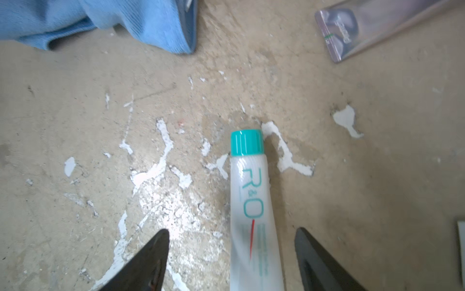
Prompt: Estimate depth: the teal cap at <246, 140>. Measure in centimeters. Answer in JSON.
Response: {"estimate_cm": 12.8}

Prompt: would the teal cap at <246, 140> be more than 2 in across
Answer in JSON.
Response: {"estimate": false}

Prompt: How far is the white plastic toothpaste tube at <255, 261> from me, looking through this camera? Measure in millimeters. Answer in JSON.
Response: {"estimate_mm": 120}

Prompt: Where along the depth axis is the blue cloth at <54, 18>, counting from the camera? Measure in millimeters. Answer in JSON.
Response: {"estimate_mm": 161}

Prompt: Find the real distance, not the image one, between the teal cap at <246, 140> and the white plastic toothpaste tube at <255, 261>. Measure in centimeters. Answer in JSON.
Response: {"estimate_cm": 8.4}

